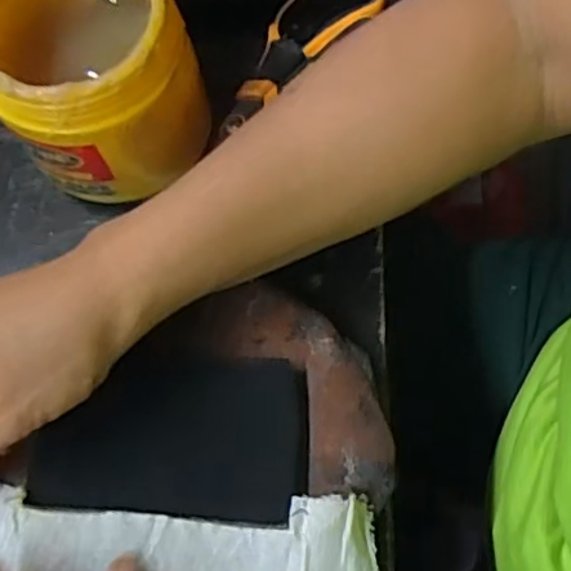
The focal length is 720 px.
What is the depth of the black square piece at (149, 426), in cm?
30.9
